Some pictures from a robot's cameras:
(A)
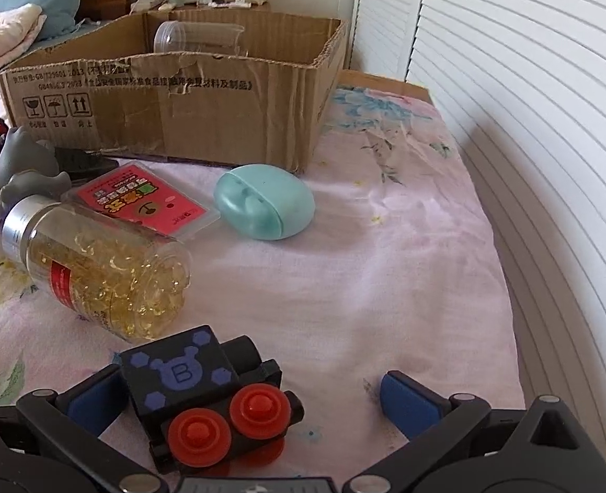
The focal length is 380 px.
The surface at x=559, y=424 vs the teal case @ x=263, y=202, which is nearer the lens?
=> surface at x=559, y=424
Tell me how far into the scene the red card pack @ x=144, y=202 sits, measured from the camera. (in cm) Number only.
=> 20.8
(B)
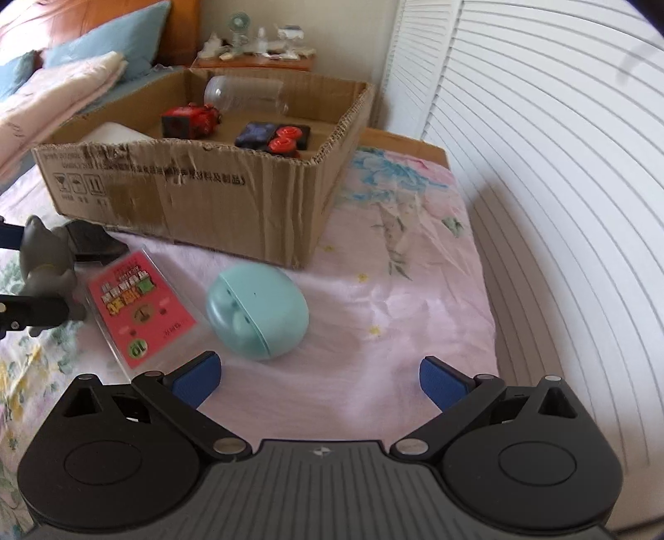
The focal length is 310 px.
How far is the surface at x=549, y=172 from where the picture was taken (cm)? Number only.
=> 26.5
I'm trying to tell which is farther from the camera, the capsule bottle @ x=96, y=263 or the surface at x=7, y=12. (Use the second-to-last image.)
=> surface at x=7, y=12
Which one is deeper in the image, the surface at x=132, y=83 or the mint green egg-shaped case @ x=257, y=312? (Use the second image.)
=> surface at x=132, y=83
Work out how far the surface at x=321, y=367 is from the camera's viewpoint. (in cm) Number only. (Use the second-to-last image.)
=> 15.4
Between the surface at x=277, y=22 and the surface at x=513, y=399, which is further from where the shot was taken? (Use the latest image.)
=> surface at x=277, y=22
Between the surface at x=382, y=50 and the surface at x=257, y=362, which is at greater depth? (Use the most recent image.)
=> surface at x=382, y=50
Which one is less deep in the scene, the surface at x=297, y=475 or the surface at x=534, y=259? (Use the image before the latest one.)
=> surface at x=297, y=475
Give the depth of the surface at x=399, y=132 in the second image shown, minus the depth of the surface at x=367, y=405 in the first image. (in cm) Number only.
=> 81.0
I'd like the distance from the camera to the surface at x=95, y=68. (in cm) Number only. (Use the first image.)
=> 21.1
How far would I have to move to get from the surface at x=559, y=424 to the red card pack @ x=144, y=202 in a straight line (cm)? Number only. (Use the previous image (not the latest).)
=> 21.5
